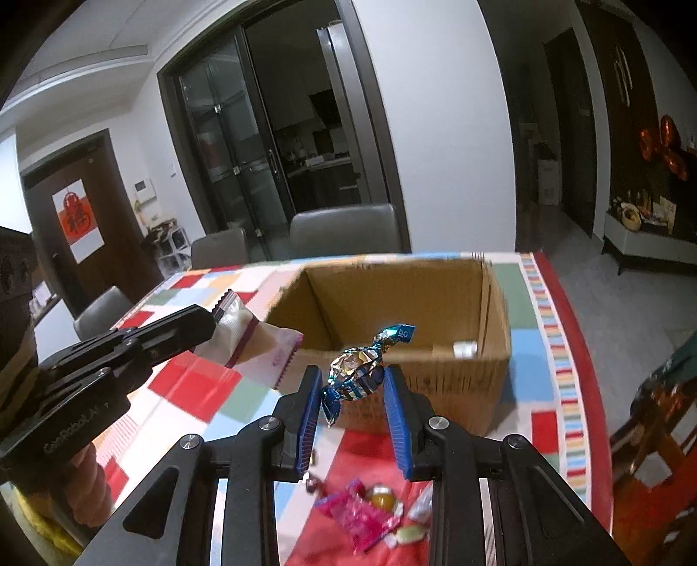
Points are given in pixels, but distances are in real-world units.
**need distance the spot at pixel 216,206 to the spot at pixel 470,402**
About 219.6 cm

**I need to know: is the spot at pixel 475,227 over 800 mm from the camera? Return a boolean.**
True

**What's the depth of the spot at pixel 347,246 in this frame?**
About 76.6 cm

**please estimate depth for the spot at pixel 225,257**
About 94.2 cm

